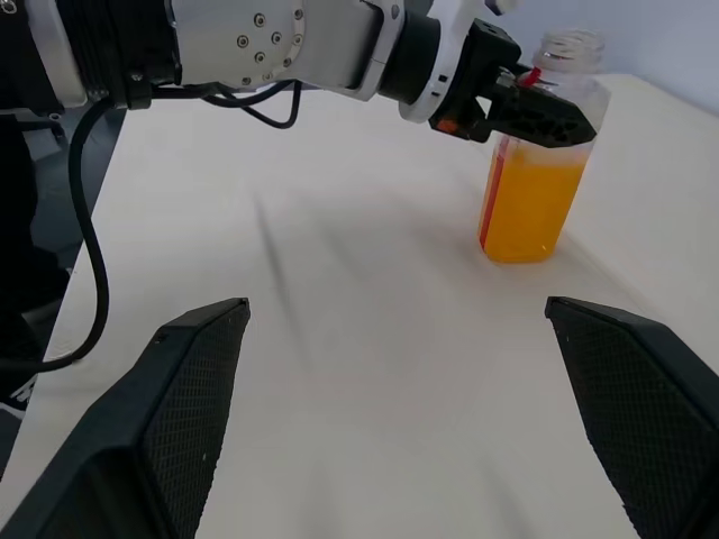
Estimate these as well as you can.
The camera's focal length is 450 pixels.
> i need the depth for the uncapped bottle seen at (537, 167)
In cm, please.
about 29.8 cm
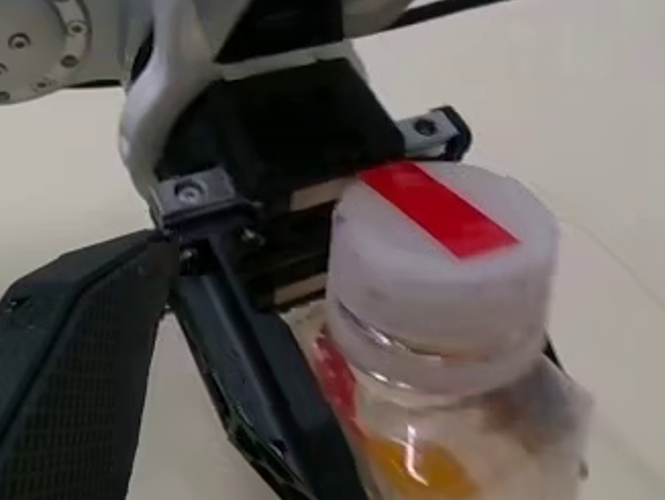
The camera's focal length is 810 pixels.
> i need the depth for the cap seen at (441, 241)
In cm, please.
about 13.8 cm
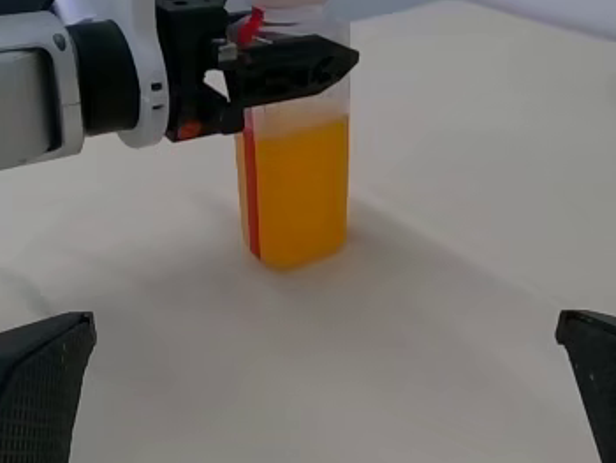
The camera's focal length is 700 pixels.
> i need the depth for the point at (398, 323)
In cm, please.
about 35.6 cm
